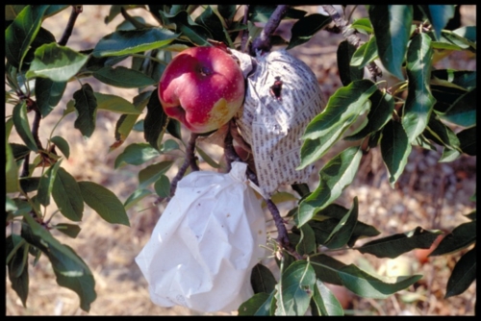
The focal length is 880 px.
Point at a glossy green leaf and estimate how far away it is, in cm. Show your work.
Position in the image: (417, 86)
Opposite edges: (414, 139), (421, 34)
Size in the image = √((421 - 414)² + (139 - 34)²) = 105 px
Physical size ≈ 8.4 cm
Depth = focal length · physical size / size in the image = 880 · 8.4 / 105 = 70.4 cm
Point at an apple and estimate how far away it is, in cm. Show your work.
Position in the image: (202, 88)
Opposite edges: (168, 115), (236, 61)
Size in the image = √((236 - 168)² + (115 - 61)²) = 87 px
Physical size ≈ 7.7 cm
Depth = focal length · physical size / size in the image = 880 · 7.7 / 87 = 77.9 cm
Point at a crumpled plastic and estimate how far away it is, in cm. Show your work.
Position in the image: (205, 243)
Opposite edges: (180, 305), (241, 162)
Size in the image = √((241 - 180)² + (305 - 162)²) = 155 px
Physical size ≈ 14.6 cm
Depth = focal length · physical size / size in the image = 880 · 14.6 / 155 = 82.9 cm
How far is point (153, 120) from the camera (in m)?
0.82
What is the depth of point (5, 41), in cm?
74.1
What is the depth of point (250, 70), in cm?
80.2
